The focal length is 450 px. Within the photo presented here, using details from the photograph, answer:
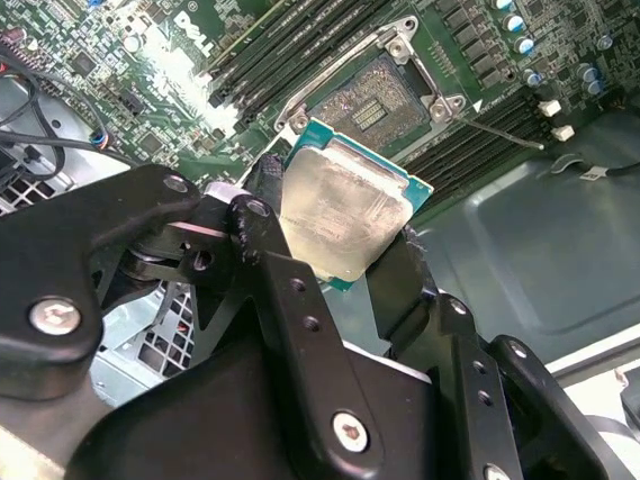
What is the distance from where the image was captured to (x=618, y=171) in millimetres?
245

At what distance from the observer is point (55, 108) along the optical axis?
11.12 inches

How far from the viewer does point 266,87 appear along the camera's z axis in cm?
26.4

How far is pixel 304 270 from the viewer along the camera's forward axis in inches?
3.59

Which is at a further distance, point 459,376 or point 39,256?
point 459,376

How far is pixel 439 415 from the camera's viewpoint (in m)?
0.085

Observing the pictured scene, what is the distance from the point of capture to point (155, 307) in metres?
0.258

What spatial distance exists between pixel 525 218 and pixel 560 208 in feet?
0.064

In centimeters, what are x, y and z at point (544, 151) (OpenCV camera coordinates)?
(14.4, -5.7, 29.0)

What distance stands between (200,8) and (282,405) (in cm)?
24.0

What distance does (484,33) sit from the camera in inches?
9.86

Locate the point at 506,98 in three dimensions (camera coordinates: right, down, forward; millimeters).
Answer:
(113, -86, 273)

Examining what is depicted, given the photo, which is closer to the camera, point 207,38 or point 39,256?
point 39,256

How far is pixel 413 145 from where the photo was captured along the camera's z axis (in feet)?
0.945

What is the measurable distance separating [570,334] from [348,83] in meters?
0.176

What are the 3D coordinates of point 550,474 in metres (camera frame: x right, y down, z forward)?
(0.048, 0.049, 0.093)

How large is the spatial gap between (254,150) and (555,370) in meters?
0.207

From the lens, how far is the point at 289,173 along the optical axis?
135 mm

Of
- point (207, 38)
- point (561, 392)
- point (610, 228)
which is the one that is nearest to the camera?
point (561, 392)

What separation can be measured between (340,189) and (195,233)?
5.2 centimetres

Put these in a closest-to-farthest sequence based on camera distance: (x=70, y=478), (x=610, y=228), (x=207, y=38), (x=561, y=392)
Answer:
(x=70, y=478) < (x=561, y=392) < (x=610, y=228) < (x=207, y=38)

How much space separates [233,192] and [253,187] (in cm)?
1.3

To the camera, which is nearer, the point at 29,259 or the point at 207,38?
the point at 29,259
